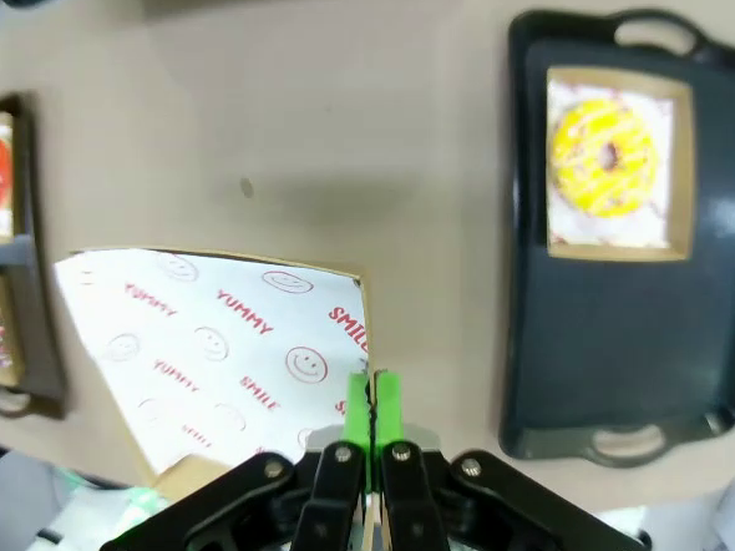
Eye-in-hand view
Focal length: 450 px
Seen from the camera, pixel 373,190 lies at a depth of 37 cm.
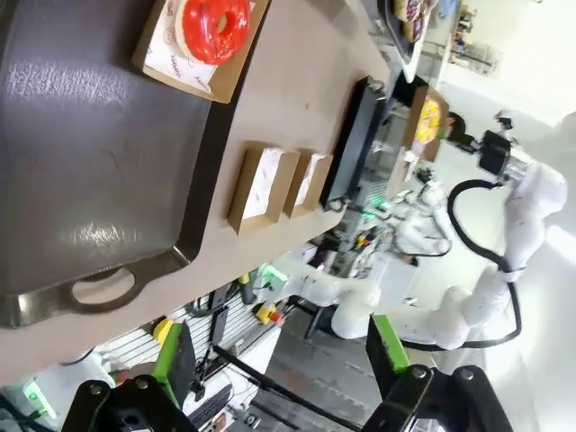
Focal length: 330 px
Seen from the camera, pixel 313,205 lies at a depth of 78 cm.
